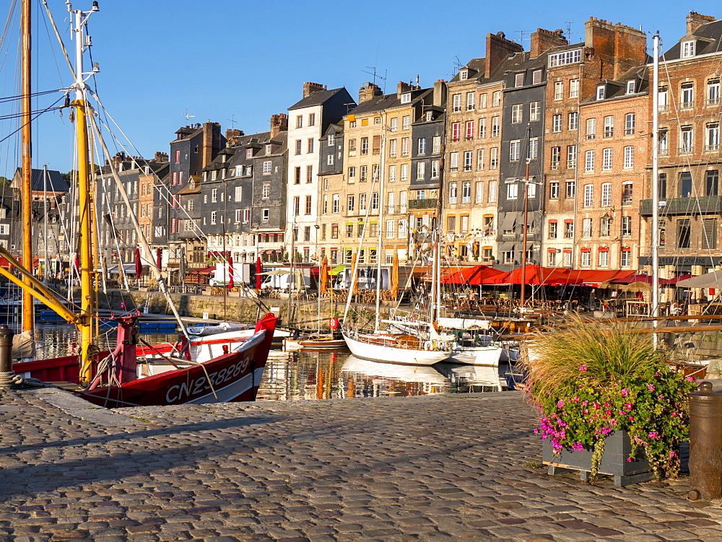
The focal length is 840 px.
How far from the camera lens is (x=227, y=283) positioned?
234ft

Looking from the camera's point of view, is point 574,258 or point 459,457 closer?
point 459,457

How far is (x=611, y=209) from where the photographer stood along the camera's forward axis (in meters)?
57.2

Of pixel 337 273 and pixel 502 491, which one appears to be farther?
pixel 337 273

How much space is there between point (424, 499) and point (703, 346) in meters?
29.0

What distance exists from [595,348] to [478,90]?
61386 mm

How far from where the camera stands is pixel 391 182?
2894 inches

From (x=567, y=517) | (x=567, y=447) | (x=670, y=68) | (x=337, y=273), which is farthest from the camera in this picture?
(x=337, y=273)

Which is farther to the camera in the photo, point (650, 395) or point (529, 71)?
point (529, 71)

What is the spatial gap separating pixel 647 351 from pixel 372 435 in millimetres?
3752

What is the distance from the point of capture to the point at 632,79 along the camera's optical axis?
188ft

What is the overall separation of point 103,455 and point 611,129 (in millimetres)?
54250

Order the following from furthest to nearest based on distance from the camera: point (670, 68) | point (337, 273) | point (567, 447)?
point (337, 273) → point (670, 68) → point (567, 447)

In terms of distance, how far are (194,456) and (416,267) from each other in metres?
56.8

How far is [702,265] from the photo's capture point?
166ft

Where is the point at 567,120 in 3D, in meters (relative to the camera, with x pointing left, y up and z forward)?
(-14.80, 10.80, 60.47)

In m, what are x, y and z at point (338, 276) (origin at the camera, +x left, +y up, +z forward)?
(1.89, -0.43, 72.69)

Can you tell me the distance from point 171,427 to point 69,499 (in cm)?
370

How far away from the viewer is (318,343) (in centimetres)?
4578

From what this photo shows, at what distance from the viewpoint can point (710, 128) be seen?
172 feet

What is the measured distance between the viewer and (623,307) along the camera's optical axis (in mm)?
48062

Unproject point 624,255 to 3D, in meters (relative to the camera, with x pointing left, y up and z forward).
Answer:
(-17.64, 1.06, 56.62)

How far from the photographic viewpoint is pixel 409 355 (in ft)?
125
